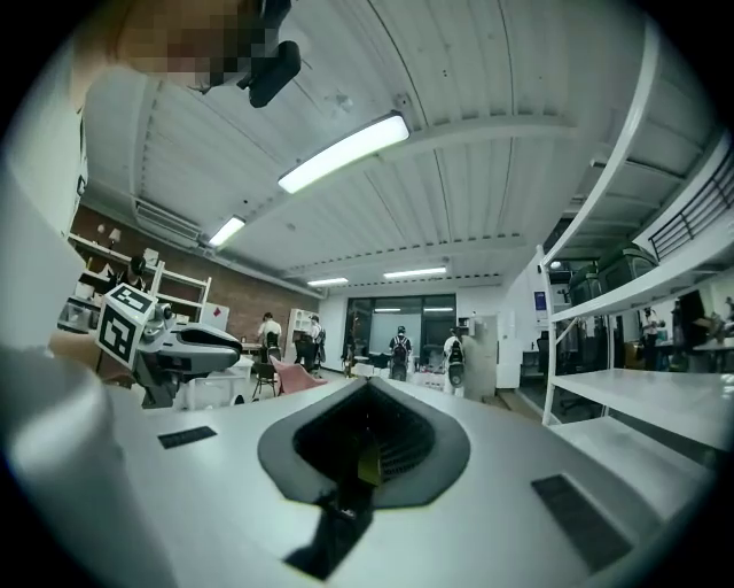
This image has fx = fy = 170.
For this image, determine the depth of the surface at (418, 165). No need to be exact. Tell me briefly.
1.5 m.

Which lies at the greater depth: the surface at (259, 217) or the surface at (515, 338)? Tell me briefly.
The surface at (515, 338), by depth.

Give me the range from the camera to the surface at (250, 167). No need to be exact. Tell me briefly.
Somewhere near 1.5 m.

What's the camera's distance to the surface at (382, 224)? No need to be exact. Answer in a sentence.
It's about 2.5 m away.

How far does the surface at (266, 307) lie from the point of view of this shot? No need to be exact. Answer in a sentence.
It's 4.5 m away.

